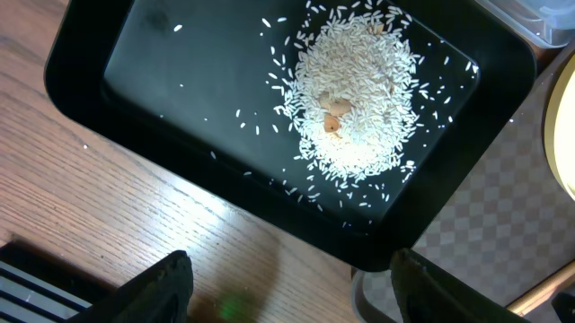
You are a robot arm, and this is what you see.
(1) Tell me the up/down offset of the black tray seen at [117, 72] relative to the end effector's line of sight in the wrist image. I need it in mm. Count down as positive.
Solution: -38
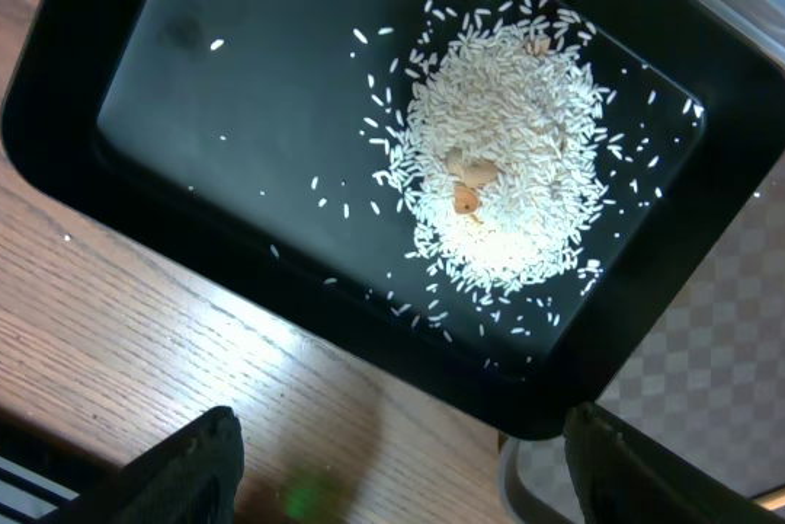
(2) Tell me the up/down offset of the black tray seen at [114, 143] relative to the end effector's line of sight in the wrist image. I need it in mm. Use signs: + is down.
Solution: -27
